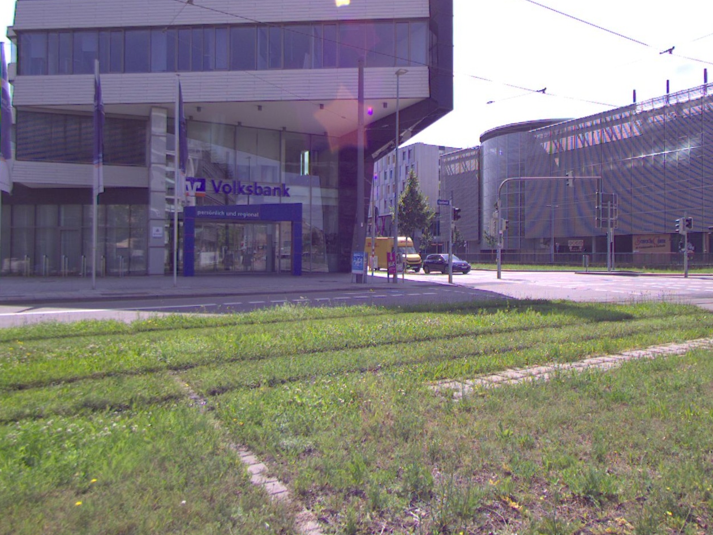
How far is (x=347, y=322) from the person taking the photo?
31.1 ft

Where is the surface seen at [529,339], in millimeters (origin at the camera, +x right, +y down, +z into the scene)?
(2623, 1040, 8380)

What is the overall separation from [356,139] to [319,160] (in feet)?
52.2

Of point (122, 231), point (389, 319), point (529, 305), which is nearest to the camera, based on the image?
point (389, 319)

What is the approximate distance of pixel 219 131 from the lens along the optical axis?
32049mm

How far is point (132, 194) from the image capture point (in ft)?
100.0

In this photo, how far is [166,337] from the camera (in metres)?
8.17

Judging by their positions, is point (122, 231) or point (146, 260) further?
point (122, 231)

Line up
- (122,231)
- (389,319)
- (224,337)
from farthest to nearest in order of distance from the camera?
(122,231)
(389,319)
(224,337)

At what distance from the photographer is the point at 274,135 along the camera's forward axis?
110 ft

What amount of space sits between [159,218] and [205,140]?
5.60 meters

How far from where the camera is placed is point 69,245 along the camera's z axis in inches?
1240

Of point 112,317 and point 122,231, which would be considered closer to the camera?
point 112,317

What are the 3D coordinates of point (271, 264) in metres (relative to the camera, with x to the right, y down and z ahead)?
(-5.73, -0.21, 37.87)

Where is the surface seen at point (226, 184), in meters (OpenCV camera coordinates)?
(-7.42, -4.54, 32.05)

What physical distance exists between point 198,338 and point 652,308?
988 centimetres

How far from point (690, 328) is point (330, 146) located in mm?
29684

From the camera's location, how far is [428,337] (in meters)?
8.47

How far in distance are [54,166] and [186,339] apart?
83.8ft

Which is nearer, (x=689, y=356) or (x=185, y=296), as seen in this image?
(x=689, y=356)

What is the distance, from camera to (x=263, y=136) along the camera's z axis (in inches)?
1311

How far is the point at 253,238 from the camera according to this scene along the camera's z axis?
1469 inches

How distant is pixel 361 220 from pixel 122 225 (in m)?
15.5
